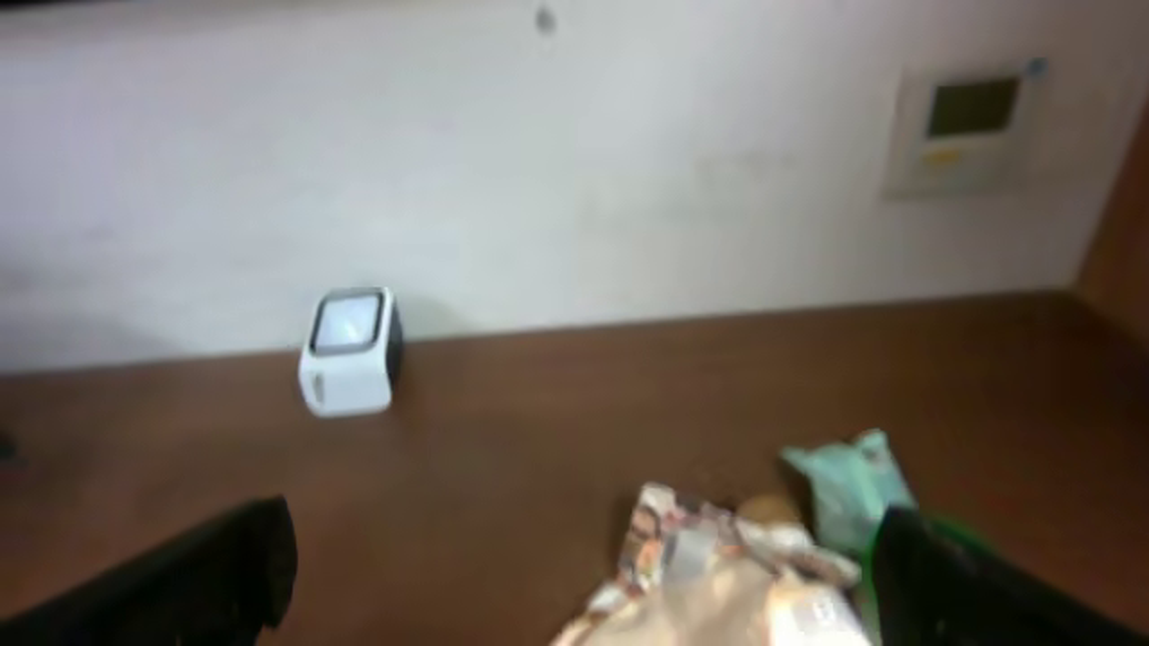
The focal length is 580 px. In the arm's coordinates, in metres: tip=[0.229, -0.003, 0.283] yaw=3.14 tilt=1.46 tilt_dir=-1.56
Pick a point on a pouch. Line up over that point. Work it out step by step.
Pouch: at (720, 566)
Going straight down, the gripper lands: below the picture
Offset right in the picture: about 0.065 m
Offset up in the picture: about 0.160 m
Picture right, in the arm's axes = (cos(yaw), sin(yaw)) = (cos(3.14), sin(3.14)) = (-1.000, 0.002)
Picture up, in the arm's axes = (-sin(yaw), cos(yaw)) = (-0.002, -1.000)
Move = offset right * picture right + offset up * picture up = 0.065 * (-1.000, 0.002) + 0.160 * (-0.002, -1.000) = (-0.065, -0.160) m
Target = tip + move = (0.229, -0.003) + (-0.065, -0.160) = (0.164, -0.163) m
Length of the move = sqrt((-0.065)^2 + (-0.160)^2) = 0.173 m
Lined up to begin with (within 0.02 m)? 0.173 >= 0.02, so no
